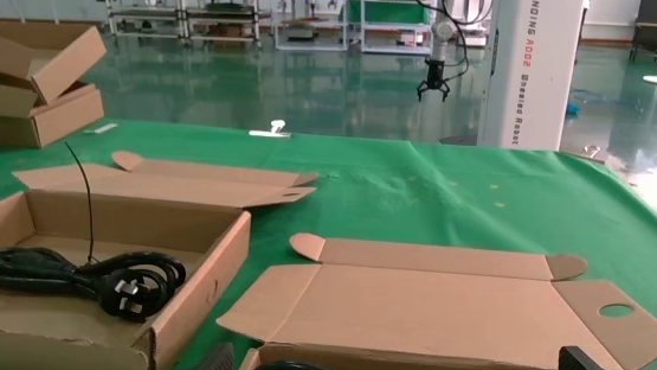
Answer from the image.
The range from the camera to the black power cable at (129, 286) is 37.0 cm.
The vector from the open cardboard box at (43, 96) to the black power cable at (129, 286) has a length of 51.3 cm.
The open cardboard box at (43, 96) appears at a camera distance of 71.2 cm.
